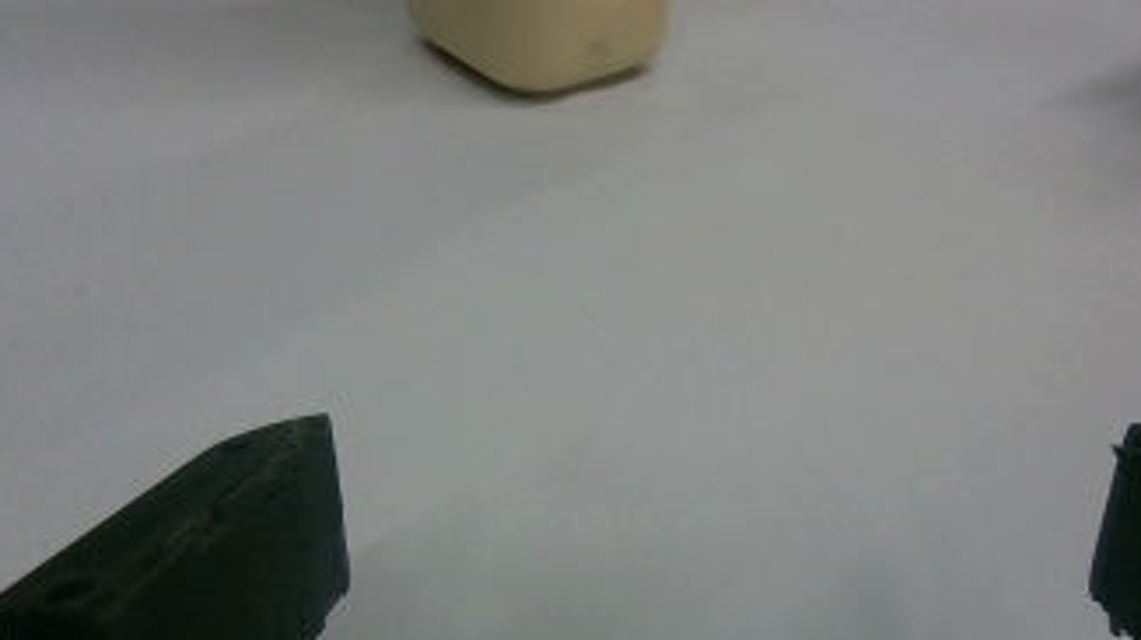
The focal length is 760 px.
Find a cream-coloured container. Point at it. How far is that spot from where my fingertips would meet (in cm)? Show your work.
Where the fingertips would meet: at (715, 434), depth ≈ 11.2 cm
Cream-coloured container: at (547, 43), depth ≈ 26.3 cm
Ahead = object depth - fingertip depth = 26.3 - 11.2 = 15.1 cm
Right of the fingertips ≈ -4.5 cm
Down from the fingertips ≈ -13.3 cm
Distance = sqrt(ahead^2 + right^2 + down^2) = sqrt(15.1^2 + (-4.5)^2 + (-13.3)^2) = 20.6 cm
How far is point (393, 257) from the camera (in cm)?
20.7
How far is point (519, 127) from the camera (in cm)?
26.6
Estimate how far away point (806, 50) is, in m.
0.351
